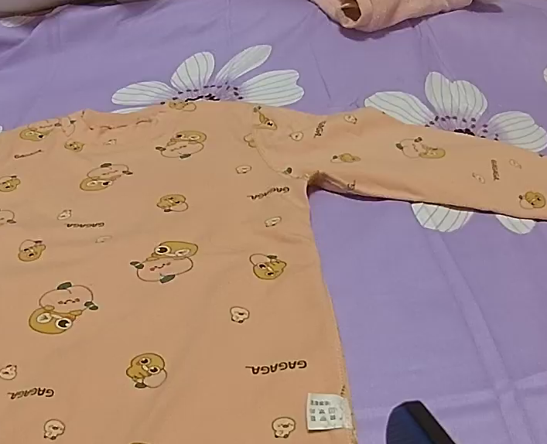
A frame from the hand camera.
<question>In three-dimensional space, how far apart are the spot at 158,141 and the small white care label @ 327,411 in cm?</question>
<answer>31.1</answer>
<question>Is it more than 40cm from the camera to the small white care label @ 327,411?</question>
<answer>no</answer>
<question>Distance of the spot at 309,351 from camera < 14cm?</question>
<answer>no</answer>
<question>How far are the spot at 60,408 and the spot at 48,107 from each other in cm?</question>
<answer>42.4</answer>
